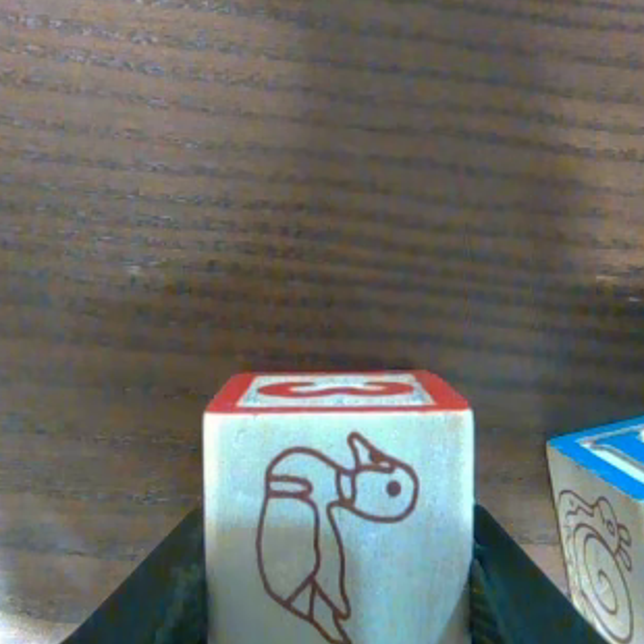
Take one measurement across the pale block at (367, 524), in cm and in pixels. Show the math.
True span ≈ 3.0 cm
Opposite edges: (206, 524), (472, 524)
Apparent span = 472 - 206 = 266 px
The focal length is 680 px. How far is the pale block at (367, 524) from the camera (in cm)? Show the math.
Depth = focal length * true span / apparent span = 680 * 3.0 / 266 = 7.7 cm
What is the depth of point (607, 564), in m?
0.093
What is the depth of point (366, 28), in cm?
10.2
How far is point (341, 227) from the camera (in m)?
0.103
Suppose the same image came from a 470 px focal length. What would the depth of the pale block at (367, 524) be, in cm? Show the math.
Depth = focal length * true span / apparent span = 470 * 3.0 / 266 = 5.3 cm
